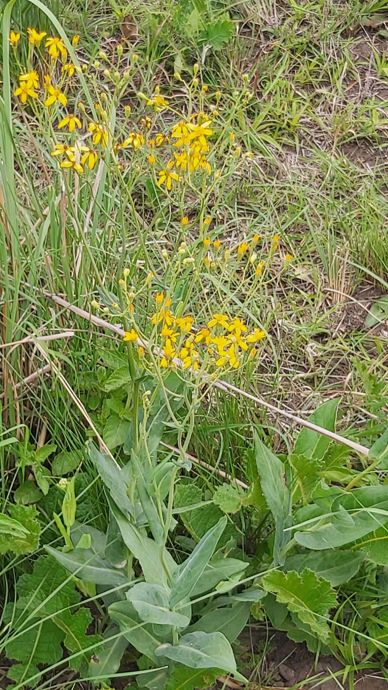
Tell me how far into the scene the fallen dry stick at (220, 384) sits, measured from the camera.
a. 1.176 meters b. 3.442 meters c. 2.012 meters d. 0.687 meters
a.
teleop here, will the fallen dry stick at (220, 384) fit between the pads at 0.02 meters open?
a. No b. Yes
b.
